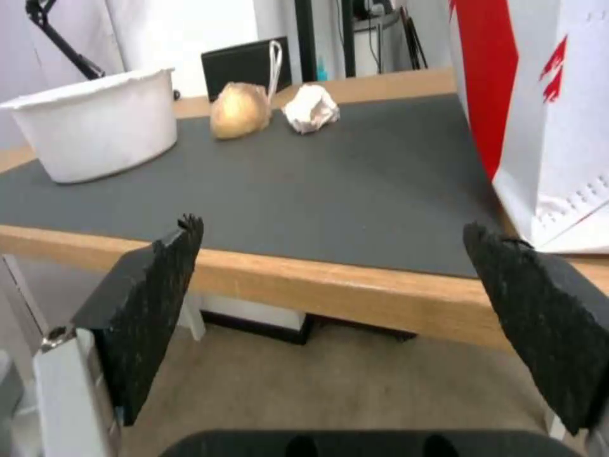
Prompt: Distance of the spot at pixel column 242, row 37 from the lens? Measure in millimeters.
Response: 895 mm.

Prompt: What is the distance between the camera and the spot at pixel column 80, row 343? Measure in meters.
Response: 0.07 m.

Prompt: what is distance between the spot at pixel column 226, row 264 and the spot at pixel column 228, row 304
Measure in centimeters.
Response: 118 cm.

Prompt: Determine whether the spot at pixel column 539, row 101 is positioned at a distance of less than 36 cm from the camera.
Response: Yes.

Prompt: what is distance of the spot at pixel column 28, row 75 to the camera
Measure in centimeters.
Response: 115 cm.

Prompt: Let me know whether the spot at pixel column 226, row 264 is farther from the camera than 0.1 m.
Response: Yes.

